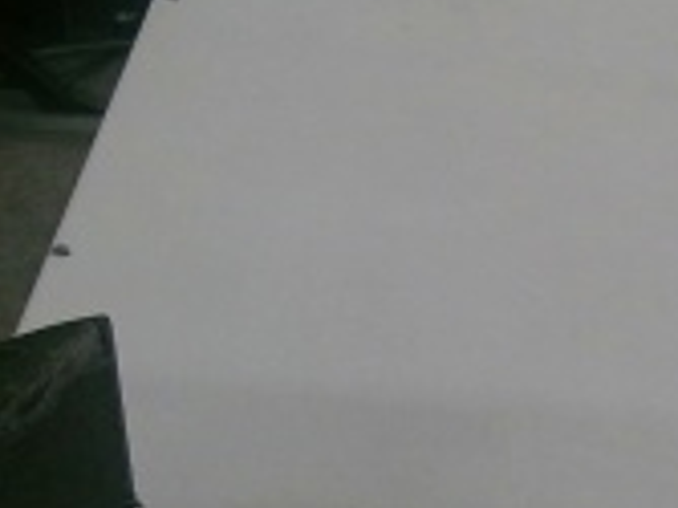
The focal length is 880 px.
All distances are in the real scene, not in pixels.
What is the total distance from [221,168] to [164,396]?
0.076 metres

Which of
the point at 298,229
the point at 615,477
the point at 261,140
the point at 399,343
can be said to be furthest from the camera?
the point at 261,140

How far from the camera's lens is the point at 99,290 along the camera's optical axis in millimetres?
199

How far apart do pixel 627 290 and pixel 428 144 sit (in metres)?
0.071

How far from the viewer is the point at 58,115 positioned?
1.427m

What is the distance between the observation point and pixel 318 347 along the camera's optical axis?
0.188 m

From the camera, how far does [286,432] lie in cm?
17.1

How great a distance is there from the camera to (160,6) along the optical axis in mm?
295

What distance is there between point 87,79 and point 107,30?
103mm

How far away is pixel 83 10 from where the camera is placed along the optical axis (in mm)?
1429

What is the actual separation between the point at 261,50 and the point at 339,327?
0.379 ft

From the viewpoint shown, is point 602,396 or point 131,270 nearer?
point 602,396

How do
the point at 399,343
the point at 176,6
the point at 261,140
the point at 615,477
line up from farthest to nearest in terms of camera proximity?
the point at 176,6, the point at 261,140, the point at 399,343, the point at 615,477

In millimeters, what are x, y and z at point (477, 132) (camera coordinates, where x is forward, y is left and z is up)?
(250, -39, 34)

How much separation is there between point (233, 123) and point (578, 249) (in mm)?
99

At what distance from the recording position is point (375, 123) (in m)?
0.251

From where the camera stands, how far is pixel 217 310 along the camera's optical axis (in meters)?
0.194

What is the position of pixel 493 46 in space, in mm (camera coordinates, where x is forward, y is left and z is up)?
(287, -50, 67)

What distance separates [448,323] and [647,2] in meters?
0.188

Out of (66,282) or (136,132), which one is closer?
(66,282)

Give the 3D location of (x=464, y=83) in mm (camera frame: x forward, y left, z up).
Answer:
(269, -39, 51)

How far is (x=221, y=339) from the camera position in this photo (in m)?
0.188

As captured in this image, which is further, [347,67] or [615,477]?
[347,67]
